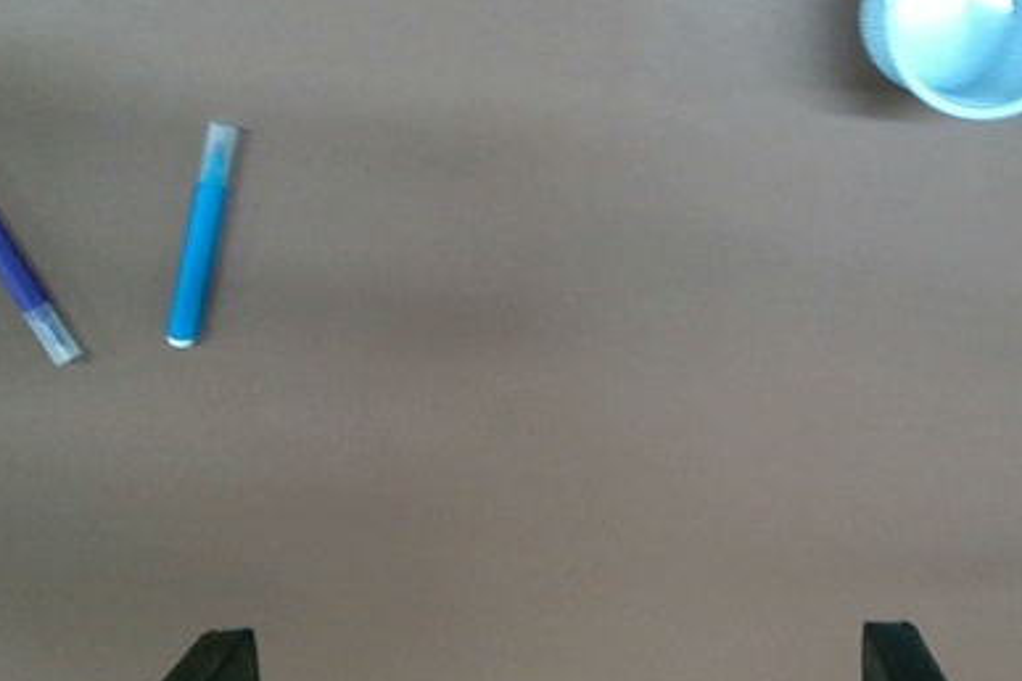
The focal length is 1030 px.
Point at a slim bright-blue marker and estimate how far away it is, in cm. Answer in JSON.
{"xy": [191, 286], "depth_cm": 57.2}
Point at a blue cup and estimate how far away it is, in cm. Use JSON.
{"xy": [978, 14], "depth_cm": 52.3}
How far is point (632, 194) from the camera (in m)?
0.560
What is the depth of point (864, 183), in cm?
55.4
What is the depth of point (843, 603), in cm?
61.4
